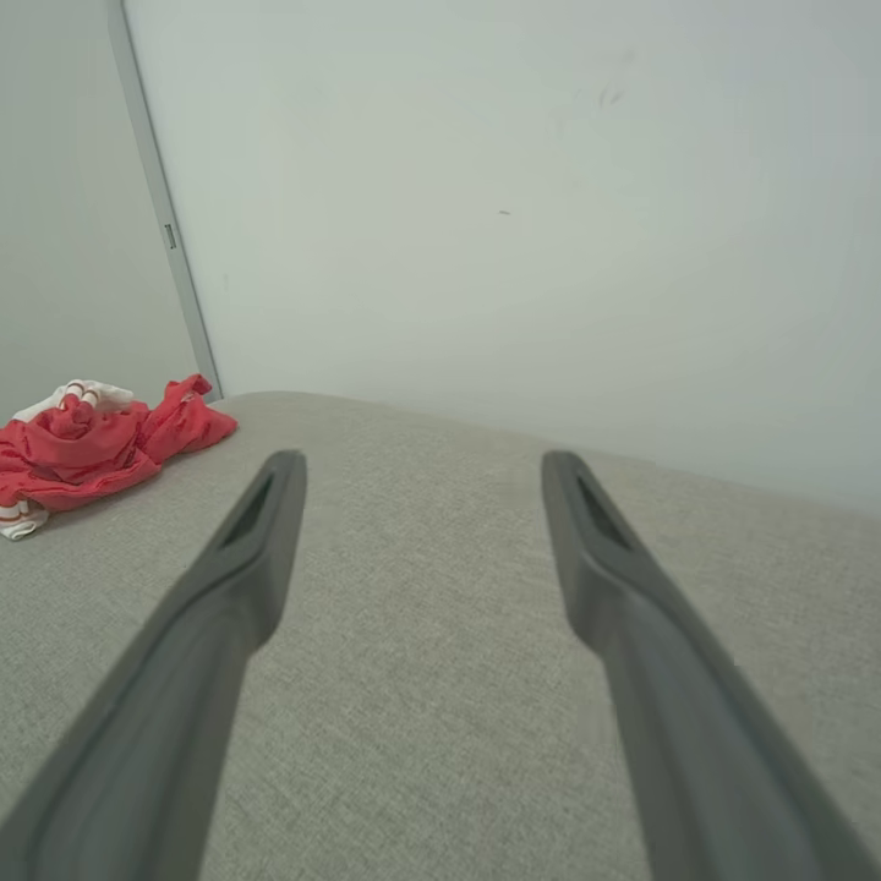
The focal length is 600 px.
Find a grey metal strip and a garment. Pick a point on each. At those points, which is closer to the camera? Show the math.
Grey metal strip: at (130, 89), depth ~ 88.4 cm
Garment: at (64, 457), depth ~ 42.4 cm
Comparison: 42.4 < 88.4
Closer: garment
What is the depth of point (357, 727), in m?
0.246
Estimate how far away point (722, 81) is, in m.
0.452
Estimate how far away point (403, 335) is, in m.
0.756
